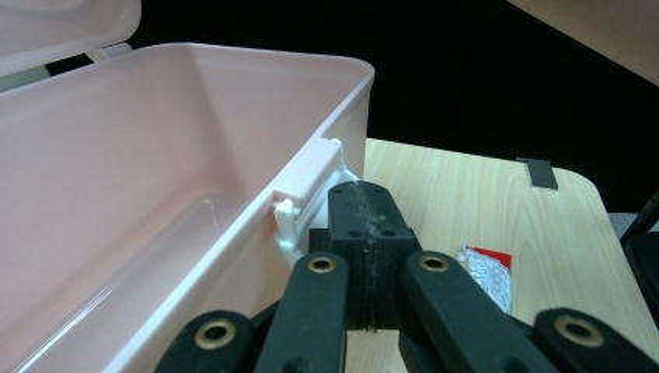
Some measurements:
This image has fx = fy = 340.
1. what is distance between the white latch at x=286, y=221 and pixel x=215, y=80
A. 379 mm B. 184 mm
B
2. Is the distance from the camera to the white latch at x=286, y=221 smaller than the distance from the camera to pixel x=495, y=188?
A. Yes B. No
A
3. In this picture, how far from the camera is pixel x=404, y=311?
A. 72 mm B. 149 mm C. 35 mm D. 17 mm
A
4. How far apart are pixel x=404, y=311 and pixel x=156, y=104 in real space, point to point?
A. 229 mm B. 357 mm C. 95 mm D. 148 mm
A
5. Which is the closer of the two, pixel x=215, y=80 or pixel x=66, y=98?
A. pixel x=66, y=98 B. pixel x=215, y=80
A
6. Depth reading at pixel x=156, y=104?
A. 235 mm B. 121 mm
A
7. How far is pixel x=131, y=64 located from pixel x=67, y=235?
A. 111 mm B. 55 mm
A
